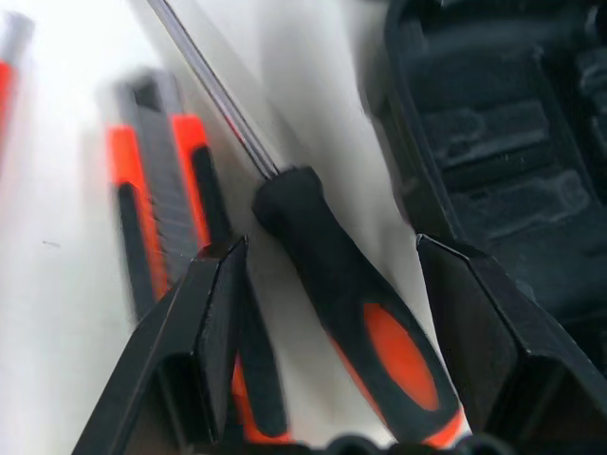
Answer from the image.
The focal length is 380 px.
Estimate how far from the lens the black-and-orange screwdriver at x=351, y=314 is.
[A] 19.2 cm [B] 10.0 cm [C] 36.9 cm [D] 71.0 cm
Answer: B
From where this photo was taken, how far away is the spot at pixel x=60, y=313?
[A] 10.1 cm [B] 19.1 cm [C] 5.3 cm
Answer: A
Quick one: the spot at pixel x=514, y=353 or the spot at pixel x=422, y=232, which is farther out from the camera?
[A] the spot at pixel x=514, y=353 [B] the spot at pixel x=422, y=232
Answer: B
